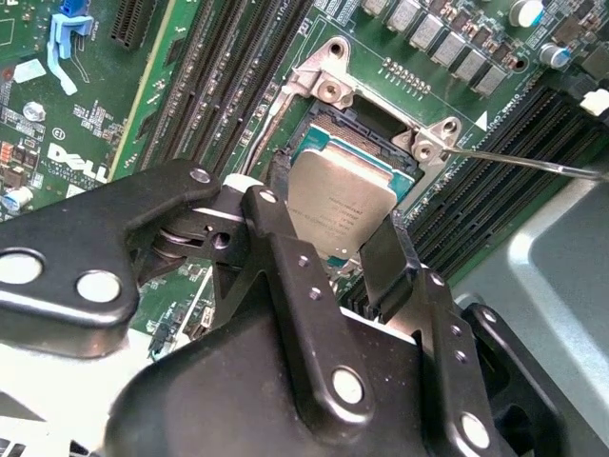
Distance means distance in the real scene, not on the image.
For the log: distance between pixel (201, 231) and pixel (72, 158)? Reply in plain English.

Around 98 mm, point to point.

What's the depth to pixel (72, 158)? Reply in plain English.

About 163 mm from the camera.

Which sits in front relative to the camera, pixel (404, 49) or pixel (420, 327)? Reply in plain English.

Pixel (420, 327) is closer.

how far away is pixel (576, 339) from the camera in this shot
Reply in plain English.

About 139 mm from the camera.

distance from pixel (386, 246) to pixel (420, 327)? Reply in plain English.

About 46 mm, straight-line.

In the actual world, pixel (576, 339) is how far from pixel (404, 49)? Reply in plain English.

About 125 mm.

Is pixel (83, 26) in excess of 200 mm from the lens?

no

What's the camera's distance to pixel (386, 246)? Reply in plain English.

141 mm from the camera.

